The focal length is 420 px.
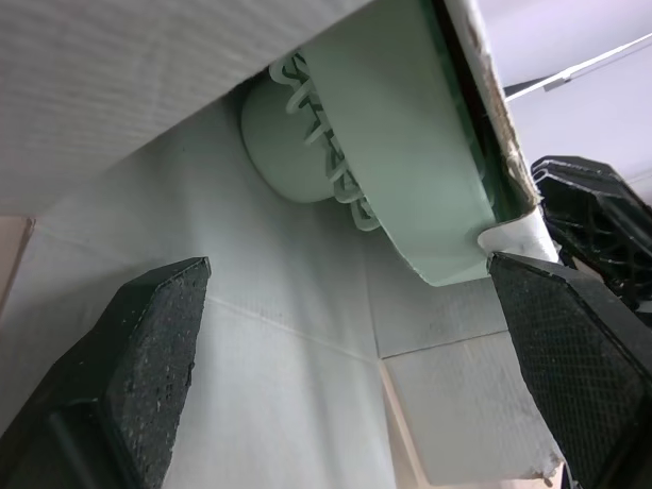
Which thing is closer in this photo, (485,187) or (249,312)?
(485,187)

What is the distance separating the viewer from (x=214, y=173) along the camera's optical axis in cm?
12.7

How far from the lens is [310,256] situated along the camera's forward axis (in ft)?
0.539

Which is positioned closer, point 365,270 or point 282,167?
point 282,167

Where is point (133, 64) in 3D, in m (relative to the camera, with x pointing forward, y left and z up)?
(0.052, 0.024, 0.023)

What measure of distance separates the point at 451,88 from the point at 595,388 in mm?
54

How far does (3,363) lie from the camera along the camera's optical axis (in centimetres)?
6.6

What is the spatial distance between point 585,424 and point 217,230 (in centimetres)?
9.7

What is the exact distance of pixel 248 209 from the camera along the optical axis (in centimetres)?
13.7

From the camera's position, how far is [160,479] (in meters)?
0.070

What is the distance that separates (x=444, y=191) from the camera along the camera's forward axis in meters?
0.089

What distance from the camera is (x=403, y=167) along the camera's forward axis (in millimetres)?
86

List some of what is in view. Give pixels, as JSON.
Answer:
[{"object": "fan", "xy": [291, 161]}]

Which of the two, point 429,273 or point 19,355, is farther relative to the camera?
point 429,273

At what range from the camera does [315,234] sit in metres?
0.174

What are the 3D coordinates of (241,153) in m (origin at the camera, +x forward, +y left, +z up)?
(0.144, 0.029, 0.031)

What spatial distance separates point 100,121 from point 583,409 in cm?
8.5

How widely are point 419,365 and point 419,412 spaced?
2.3cm
